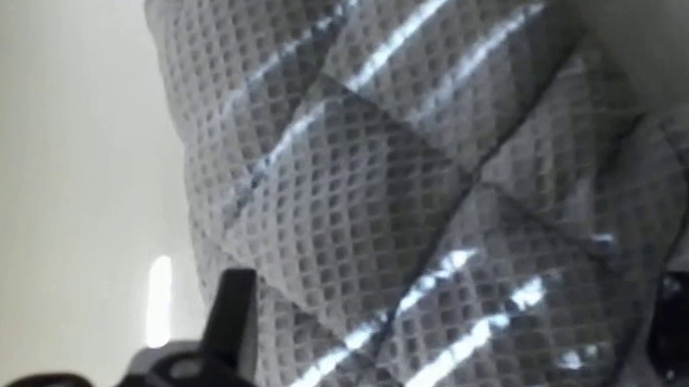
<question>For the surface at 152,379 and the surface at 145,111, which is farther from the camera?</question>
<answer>the surface at 145,111</answer>
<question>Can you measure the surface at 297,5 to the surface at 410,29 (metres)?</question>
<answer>about 0.029 metres</answer>
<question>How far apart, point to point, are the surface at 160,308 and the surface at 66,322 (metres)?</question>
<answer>about 0.039 metres</answer>
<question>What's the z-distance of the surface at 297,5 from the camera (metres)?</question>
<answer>about 0.182 metres</answer>
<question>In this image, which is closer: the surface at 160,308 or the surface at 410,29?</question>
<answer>the surface at 410,29</answer>
